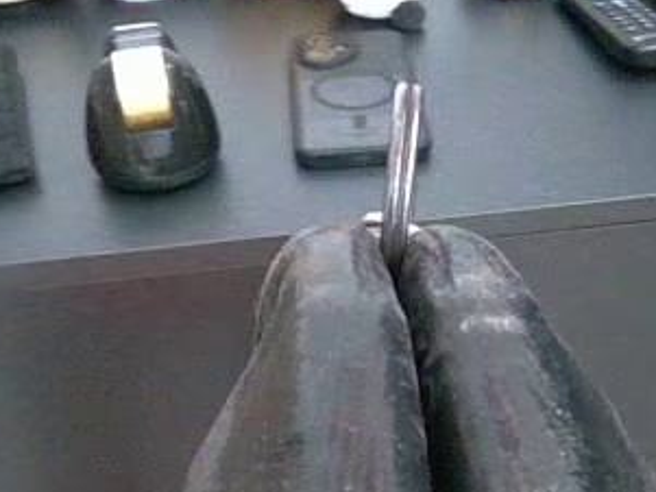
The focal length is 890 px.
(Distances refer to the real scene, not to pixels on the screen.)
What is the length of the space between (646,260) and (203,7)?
367mm

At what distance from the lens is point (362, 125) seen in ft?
1.564

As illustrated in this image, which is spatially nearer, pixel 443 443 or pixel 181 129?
pixel 443 443

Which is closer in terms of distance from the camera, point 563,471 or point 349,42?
point 563,471

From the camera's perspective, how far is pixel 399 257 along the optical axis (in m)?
0.093

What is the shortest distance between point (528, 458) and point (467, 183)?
393 mm

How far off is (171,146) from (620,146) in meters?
0.239

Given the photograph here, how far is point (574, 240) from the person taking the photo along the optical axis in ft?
1.462

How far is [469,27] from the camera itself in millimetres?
603

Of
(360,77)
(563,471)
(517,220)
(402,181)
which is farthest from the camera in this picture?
(360,77)

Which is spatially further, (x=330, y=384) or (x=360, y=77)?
(x=360, y=77)

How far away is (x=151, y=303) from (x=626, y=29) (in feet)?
1.147

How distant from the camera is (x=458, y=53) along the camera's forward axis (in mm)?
575

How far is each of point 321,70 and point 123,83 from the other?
0.139m

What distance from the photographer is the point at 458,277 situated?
79 millimetres

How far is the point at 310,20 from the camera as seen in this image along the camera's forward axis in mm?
624

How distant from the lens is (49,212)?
43.9 cm

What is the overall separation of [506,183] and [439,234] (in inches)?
14.24

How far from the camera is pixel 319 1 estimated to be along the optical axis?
0.650 m

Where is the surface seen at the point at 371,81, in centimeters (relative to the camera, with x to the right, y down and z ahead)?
(2.4, -9.6, 51.9)

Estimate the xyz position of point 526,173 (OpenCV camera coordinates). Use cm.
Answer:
(10.1, -3.8, 45.3)

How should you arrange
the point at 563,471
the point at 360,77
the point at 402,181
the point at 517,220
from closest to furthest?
the point at 563,471 < the point at 402,181 < the point at 517,220 < the point at 360,77

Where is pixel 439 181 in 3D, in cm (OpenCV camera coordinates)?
(5.5, -3.2, 44.5)
